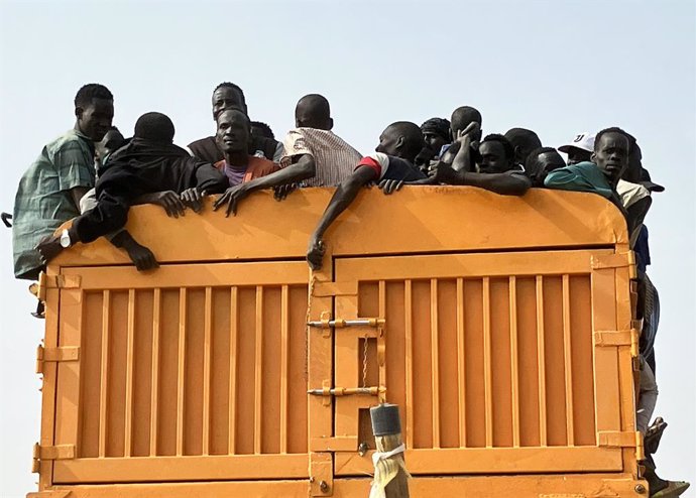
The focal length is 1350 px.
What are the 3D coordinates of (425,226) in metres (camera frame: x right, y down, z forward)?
(0.41, -0.12, 7.27)

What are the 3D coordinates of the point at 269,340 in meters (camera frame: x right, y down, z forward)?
(-0.42, 0.50, 7.34)

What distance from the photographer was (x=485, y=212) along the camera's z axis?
725 centimetres

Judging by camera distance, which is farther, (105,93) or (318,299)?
(105,93)

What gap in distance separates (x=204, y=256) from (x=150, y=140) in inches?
36.1

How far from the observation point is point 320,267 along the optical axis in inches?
286

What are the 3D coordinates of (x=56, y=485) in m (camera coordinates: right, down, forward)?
(-1.58, 1.28, 7.32)

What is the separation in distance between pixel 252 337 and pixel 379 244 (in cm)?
86

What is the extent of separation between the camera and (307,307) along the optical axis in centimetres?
732

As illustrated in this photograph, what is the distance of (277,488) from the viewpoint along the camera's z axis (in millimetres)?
7156

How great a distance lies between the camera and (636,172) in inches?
353

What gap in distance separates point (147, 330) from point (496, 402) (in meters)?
1.95

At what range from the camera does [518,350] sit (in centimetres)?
713

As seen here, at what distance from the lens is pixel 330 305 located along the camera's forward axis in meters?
7.23

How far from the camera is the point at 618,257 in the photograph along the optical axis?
706cm

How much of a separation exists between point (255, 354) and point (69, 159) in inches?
70.6

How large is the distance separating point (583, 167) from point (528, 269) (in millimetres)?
776

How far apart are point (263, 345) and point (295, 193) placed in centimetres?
86

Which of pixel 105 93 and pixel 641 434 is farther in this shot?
pixel 105 93

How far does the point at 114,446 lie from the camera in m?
7.39
